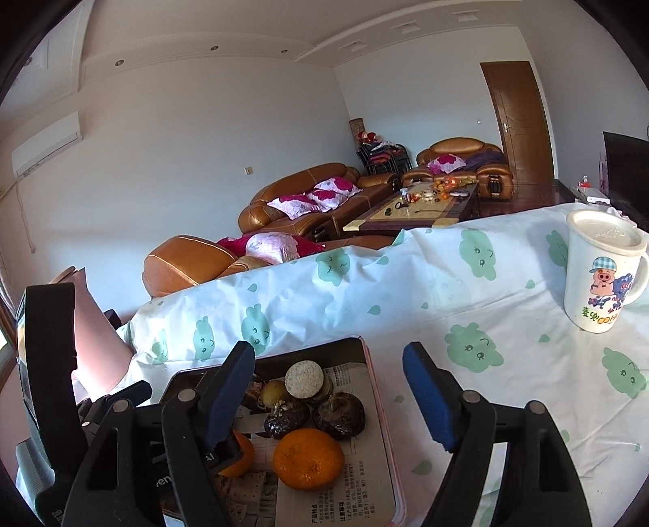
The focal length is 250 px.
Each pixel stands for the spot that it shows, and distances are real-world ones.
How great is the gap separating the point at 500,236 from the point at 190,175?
2.696 meters

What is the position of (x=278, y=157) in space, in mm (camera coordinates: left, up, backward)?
(637, 1610, -2961)

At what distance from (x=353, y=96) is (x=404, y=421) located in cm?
501.9

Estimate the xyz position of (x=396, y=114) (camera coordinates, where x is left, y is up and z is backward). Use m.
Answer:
(-1.197, 2.866, -3.527)

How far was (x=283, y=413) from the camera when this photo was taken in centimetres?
16.1

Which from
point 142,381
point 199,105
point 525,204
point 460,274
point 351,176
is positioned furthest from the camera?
point 351,176

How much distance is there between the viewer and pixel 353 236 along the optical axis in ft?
5.447

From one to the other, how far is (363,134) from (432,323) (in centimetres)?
438.8

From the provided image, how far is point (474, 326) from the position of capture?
213 millimetres

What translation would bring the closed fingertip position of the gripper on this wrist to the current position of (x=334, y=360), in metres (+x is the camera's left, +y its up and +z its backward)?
(-0.006, -0.035, -0.083)

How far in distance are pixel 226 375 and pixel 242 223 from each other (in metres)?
2.723

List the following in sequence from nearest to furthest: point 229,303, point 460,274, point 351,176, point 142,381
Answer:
point 142,381 → point 460,274 → point 229,303 → point 351,176

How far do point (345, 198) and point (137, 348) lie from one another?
2.740 meters

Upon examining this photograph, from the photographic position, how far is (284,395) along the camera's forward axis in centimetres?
19.3

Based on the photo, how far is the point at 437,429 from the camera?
67mm

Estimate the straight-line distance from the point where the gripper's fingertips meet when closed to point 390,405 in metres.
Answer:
0.095

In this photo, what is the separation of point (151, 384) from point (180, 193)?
7.965 feet

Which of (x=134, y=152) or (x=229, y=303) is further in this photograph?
(x=134, y=152)

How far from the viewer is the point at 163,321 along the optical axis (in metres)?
0.339

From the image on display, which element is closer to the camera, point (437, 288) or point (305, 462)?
point (305, 462)

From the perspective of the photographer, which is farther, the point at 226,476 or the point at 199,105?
the point at 199,105

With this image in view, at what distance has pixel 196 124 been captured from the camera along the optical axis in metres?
2.071

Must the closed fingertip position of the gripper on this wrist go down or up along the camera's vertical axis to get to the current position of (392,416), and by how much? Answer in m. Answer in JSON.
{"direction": "down", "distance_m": 0.070}

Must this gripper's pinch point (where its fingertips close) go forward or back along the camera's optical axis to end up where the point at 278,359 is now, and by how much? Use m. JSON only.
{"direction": "forward", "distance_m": 0.077}

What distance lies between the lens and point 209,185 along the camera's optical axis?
231.7cm

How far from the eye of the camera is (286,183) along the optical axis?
9.226 feet

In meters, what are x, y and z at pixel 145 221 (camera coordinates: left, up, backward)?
(1.713, 0.546, -1.851)
